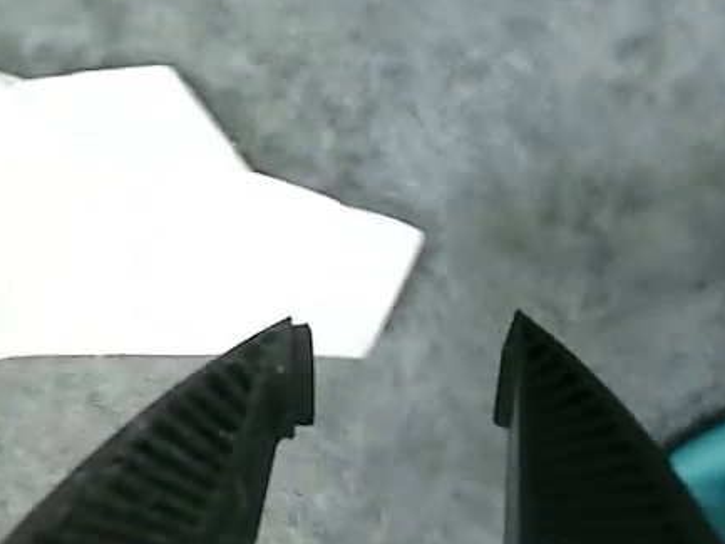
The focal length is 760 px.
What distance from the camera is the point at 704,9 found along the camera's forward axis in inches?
4.85

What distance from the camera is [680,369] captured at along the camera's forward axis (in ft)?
0.539

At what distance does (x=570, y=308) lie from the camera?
15.8cm

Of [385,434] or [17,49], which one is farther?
[385,434]

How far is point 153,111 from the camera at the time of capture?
140 mm

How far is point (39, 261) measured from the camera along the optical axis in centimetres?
16.1

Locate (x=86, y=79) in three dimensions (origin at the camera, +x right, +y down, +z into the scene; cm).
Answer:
(-5.0, -3.5, 13.7)

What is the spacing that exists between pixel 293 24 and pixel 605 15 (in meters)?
0.052

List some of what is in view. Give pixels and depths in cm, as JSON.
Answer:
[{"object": "white sleeve", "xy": [84, 236], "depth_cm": 15.7}]

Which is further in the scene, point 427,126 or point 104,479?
point 427,126

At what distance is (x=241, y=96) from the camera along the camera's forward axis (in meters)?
0.138

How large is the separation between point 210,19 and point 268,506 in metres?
0.126

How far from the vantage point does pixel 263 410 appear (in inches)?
4.46

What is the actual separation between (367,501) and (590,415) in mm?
104

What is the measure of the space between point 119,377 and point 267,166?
6.9cm

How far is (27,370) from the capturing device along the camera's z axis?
0.596ft

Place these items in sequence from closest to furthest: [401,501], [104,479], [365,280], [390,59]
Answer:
[104,479] < [390,59] < [365,280] < [401,501]

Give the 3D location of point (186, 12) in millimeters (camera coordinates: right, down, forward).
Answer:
(-30, -45, 130)
